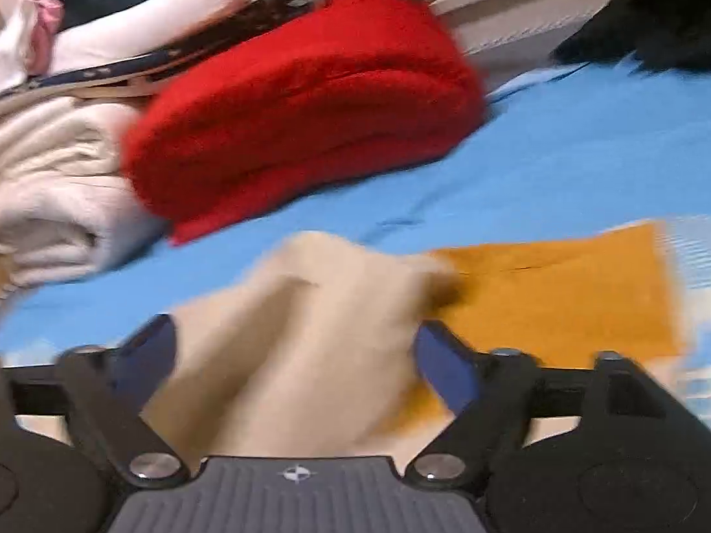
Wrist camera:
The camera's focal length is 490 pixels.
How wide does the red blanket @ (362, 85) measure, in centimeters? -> 24.0 centimeters.
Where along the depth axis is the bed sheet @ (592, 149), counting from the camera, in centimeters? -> 46.9 centimeters.
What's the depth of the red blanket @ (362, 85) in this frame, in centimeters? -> 60.5 centimeters.
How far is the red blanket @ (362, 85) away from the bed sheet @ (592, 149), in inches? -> 11.7 inches.
